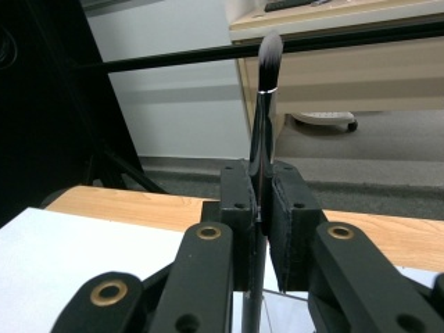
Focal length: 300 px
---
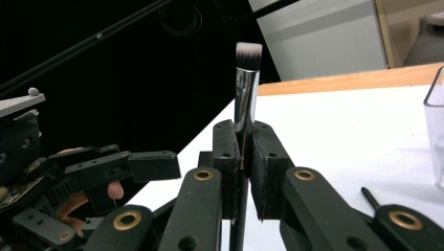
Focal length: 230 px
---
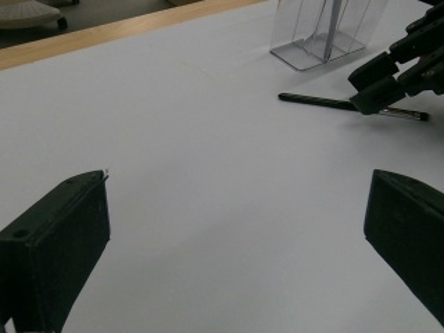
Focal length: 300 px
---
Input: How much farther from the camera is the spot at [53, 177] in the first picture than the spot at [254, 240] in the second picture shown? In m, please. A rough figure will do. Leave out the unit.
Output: 1.2
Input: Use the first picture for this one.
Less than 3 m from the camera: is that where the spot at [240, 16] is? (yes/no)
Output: Yes
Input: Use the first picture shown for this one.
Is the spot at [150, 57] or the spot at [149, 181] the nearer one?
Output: spot at [150, 57]
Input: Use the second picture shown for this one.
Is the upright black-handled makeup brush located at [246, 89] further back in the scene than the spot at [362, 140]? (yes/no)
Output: No
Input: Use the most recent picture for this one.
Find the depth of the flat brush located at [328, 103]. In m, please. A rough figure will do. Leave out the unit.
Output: 0.3
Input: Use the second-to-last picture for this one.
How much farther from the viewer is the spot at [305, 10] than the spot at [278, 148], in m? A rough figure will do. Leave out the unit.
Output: 1.3
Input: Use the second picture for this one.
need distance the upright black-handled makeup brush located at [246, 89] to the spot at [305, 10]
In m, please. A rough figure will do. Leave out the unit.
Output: 1.6
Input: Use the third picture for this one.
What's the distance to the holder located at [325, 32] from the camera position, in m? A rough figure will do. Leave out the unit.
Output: 0.3
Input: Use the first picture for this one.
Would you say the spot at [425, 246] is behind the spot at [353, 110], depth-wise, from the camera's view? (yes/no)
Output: No
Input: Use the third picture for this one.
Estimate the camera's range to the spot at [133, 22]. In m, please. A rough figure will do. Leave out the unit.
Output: 0.5
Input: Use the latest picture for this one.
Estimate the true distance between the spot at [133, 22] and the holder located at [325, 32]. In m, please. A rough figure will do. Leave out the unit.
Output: 0.3
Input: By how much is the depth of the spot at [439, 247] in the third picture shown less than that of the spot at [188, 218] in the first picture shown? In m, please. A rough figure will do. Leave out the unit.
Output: 0.4
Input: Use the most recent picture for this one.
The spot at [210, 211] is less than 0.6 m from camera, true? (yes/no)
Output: Yes
